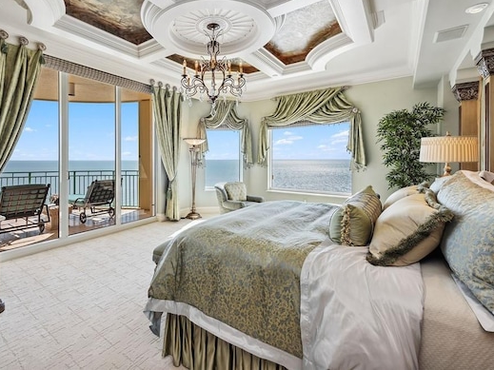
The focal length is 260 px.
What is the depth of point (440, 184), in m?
1.861
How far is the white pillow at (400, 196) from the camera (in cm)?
206.5
